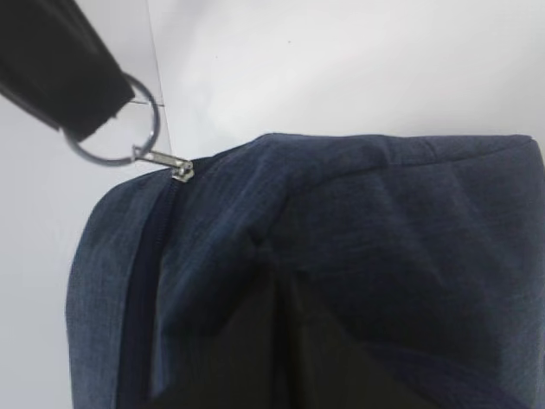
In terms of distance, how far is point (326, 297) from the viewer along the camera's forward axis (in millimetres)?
109

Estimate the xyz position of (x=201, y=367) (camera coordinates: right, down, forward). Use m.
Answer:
(-0.012, 0.028, 0.075)

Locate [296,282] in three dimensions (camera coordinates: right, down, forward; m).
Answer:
(0.006, 0.020, 0.108)

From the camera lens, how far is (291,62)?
0.325 meters

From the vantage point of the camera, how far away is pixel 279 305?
101 millimetres

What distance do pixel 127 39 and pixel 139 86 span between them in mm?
61

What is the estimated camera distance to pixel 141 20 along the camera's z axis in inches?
21.33

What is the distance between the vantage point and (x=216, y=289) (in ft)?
0.352

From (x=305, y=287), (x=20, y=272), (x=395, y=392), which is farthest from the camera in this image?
(x=20, y=272)

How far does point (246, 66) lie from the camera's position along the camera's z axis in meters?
0.376

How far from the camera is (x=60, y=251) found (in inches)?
17.00

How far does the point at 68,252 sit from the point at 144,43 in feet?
0.907

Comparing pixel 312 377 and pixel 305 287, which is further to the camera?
pixel 305 287

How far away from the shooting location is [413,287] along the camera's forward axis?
0.119 metres

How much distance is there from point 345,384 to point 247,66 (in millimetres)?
342

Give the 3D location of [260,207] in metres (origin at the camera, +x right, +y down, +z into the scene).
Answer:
(-0.003, 0.001, 0.112)

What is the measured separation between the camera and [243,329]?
8.8cm

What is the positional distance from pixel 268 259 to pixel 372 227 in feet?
0.105

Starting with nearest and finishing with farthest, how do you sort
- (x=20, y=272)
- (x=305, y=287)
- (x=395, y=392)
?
(x=395, y=392) < (x=305, y=287) < (x=20, y=272)

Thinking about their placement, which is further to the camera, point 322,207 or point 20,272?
point 20,272

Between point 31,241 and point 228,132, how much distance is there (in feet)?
0.716

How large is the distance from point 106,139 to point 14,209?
4.93 inches

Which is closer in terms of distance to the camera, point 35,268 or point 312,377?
point 312,377
